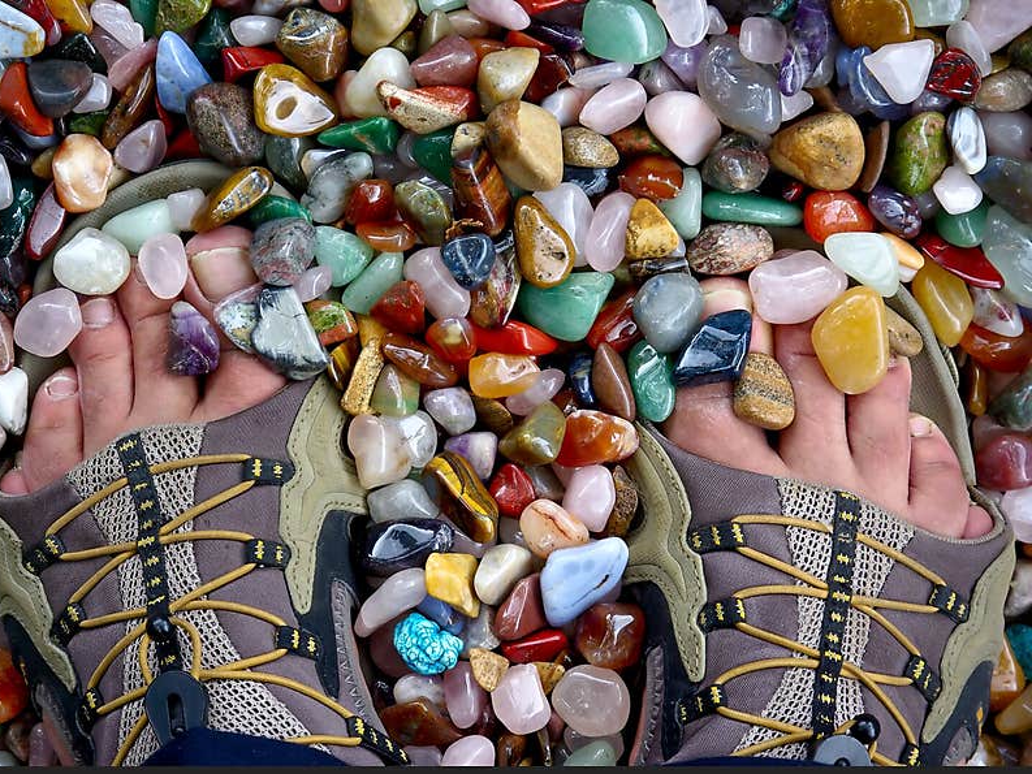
Ignore everything else; how wide is the yellow stone located at (853, 341)? Tell me briefly. About 2.4 cm.
How wide is the blue stone located at (581, 578) from the gripper's point of view? Answer in a sentence. That'd be about 2.1 cm.
I want to know how far the turquoise stone located at (750, 210) is from the camera. Answer in a sentence. It's about 60.6 cm away.
